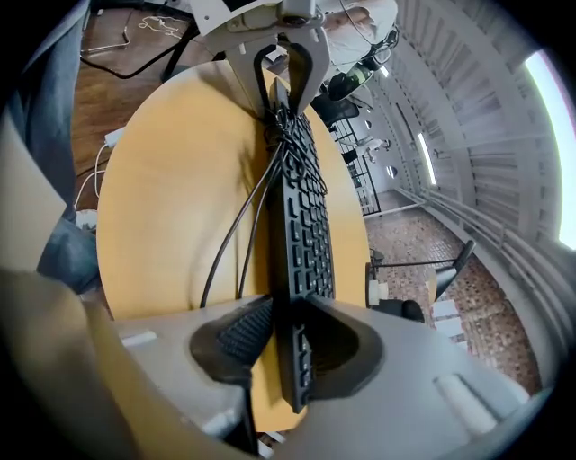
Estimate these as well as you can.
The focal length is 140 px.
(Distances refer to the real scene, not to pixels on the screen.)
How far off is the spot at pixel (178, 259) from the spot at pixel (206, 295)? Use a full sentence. The real-world distance between the spot at pixel (206, 295) and the spot at pixel (178, 259) is approximately 2.6 centimeters.
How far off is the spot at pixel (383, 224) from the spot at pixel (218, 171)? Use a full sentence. The real-world distance between the spot at pixel (218, 171) and the spot at pixel (383, 224) is approximately 442.0 centimeters.
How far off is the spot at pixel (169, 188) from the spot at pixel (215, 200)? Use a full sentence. The real-world distance between the spot at pixel (215, 200) and the spot at pixel (169, 188) is approximately 3.1 centimeters.
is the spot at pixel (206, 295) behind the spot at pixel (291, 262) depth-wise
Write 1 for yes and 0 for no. 0
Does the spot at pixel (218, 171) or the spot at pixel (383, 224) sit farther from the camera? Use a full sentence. Comparing how far the spot at pixel (218, 171) and the spot at pixel (383, 224) are from the camera, the farther is the spot at pixel (383, 224).
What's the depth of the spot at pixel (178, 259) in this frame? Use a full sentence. As far as I can tell, the spot at pixel (178, 259) is 6.2 centimeters from the camera.
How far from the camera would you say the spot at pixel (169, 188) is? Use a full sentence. Measured from the camera, the spot at pixel (169, 188) is 6.3 centimeters away.
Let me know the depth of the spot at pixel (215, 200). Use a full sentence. From where the picture was taken, the spot at pixel (215, 200) is about 8.7 centimeters away.
